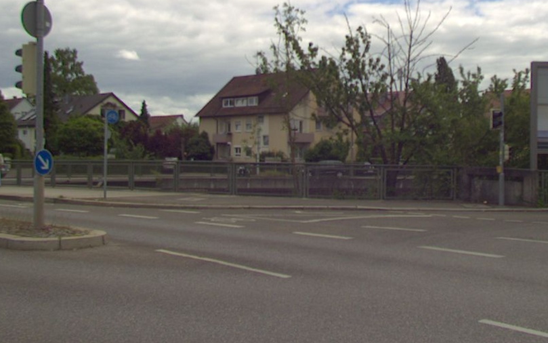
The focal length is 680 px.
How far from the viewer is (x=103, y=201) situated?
21817 mm

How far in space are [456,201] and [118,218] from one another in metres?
10.8

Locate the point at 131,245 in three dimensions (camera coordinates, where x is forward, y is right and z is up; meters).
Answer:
(11.26, -2.30, -1.15)

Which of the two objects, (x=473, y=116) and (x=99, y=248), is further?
(x=473, y=116)

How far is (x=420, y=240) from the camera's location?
12.2m

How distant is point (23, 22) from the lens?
11215 mm

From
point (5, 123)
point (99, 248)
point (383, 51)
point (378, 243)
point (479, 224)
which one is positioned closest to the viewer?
point (99, 248)

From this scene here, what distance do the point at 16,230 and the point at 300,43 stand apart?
13.0m

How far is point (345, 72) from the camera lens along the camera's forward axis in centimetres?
2250

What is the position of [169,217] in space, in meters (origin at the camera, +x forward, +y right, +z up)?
(17.59, -2.65, -1.14)

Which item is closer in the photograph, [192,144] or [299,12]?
[299,12]

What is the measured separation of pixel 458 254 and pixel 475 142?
1274 centimetres

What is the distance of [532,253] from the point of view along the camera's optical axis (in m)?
10.1

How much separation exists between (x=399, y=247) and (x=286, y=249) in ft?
6.38

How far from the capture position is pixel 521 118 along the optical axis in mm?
21353

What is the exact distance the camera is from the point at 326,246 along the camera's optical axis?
11.1m

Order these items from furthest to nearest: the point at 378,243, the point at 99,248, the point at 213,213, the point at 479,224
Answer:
the point at 213,213 > the point at 479,224 > the point at 378,243 > the point at 99,248

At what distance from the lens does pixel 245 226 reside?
15.0 meters

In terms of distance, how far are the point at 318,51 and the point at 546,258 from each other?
14590 mm

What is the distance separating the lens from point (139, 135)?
229 ft

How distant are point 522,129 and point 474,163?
6.17 ft

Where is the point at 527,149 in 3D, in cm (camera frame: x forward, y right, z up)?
(2130, 819, 70)
